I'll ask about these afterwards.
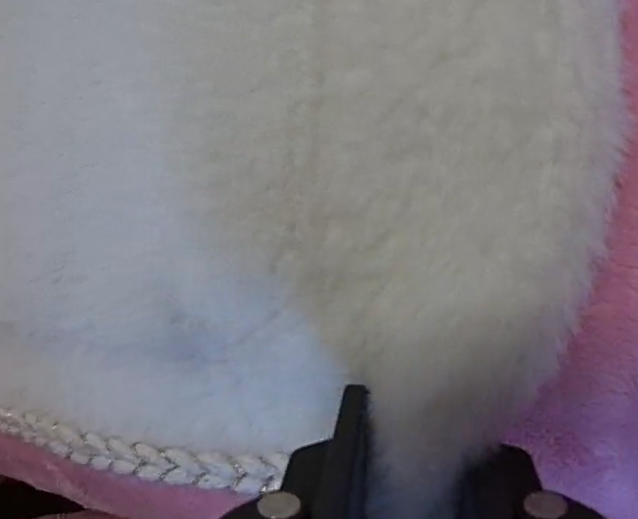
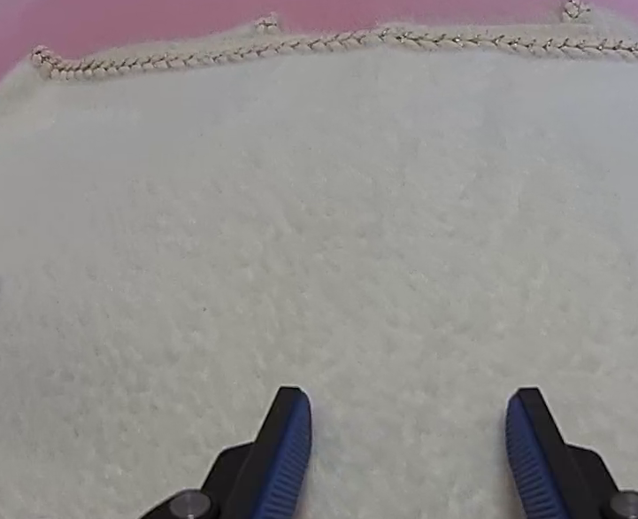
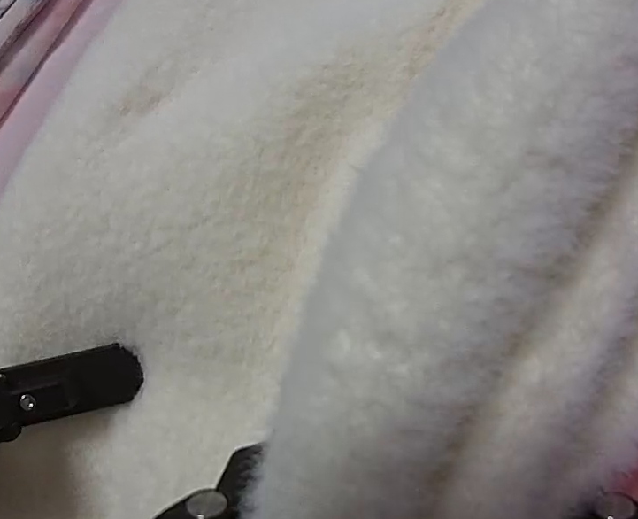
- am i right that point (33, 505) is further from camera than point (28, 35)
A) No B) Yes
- A) No
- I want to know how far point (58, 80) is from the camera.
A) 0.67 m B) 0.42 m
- A) 0.67 m
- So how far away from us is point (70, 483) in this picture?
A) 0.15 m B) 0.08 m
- A) 0.15 m
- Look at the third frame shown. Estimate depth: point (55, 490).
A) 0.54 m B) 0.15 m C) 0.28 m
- B) 0.15 m
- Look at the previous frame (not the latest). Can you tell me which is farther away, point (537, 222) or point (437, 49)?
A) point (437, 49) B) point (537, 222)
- A) point (437, 49)
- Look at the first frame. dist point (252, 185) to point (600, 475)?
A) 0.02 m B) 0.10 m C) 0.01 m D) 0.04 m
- B) 0.10 m
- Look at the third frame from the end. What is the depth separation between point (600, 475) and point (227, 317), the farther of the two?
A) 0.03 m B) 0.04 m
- A) 0.03 m
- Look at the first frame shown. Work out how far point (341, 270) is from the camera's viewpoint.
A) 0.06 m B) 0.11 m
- B) 0.11 m
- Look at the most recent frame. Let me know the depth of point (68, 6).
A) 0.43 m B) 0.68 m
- B) 0.68 m
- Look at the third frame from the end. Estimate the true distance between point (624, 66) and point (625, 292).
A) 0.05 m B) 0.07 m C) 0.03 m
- A) 0.05 m
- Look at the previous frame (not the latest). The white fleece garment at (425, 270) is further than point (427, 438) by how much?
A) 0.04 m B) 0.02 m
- A) 0.04 m
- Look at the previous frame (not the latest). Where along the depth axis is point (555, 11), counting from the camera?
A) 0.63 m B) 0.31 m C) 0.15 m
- B) 0.31 m
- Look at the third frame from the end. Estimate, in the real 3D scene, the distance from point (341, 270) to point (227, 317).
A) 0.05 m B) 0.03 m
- B) 0.03 m
